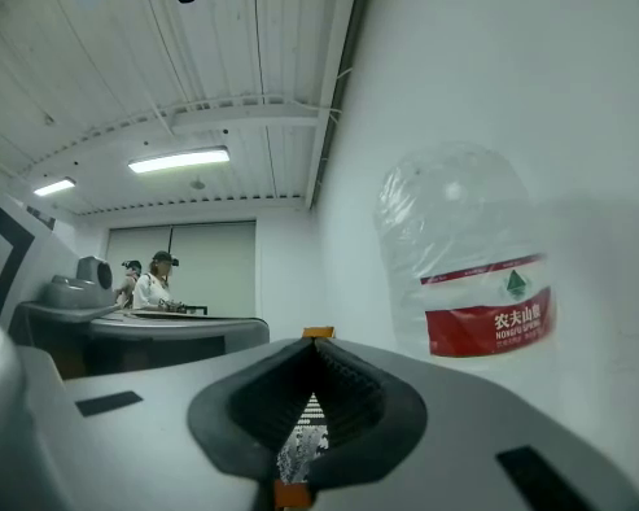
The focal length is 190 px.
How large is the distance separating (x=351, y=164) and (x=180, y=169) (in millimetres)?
2372

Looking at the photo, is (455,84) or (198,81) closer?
(455,84)

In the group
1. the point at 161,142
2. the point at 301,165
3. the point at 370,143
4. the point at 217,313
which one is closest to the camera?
the point at 370,143

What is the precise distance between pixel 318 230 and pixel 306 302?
46.38 inches

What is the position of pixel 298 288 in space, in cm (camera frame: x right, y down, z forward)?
(-32.0, 51.3, 300.4)

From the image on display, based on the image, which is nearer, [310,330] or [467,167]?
[467,167]

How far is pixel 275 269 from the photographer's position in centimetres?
305.1

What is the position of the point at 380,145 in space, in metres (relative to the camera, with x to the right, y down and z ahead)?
(0.316, -0.562, 0.894)

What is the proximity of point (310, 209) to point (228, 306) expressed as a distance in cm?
215.2

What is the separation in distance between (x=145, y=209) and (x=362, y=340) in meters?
4.306

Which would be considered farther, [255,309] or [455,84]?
[255,309]

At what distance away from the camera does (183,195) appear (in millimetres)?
2862

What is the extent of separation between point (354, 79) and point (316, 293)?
8.785ft

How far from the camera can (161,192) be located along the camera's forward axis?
2.662 m

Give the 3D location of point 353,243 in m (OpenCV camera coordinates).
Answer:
(0.259, -0.093, 1.487)

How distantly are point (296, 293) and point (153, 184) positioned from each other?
2858 millimetres

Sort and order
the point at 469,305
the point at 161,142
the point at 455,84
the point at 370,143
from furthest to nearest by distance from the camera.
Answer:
1. the point at 161,142
2. the point at 370,143
3. the point at 455,84
4. the point at 469,305

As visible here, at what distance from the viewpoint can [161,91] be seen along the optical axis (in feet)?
3.647

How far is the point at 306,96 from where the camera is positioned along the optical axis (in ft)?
4.818

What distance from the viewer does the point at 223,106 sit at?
144.8 centimetres

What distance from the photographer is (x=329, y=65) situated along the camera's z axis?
1039 mm

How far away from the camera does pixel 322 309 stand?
2.949 meters

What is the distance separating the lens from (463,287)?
0.637 ft
